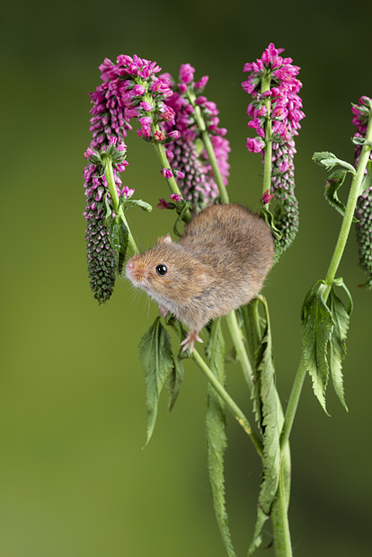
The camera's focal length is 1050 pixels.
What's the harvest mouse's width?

1 in

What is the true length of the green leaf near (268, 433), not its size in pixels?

3 in

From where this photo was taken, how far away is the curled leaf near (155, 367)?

13 in

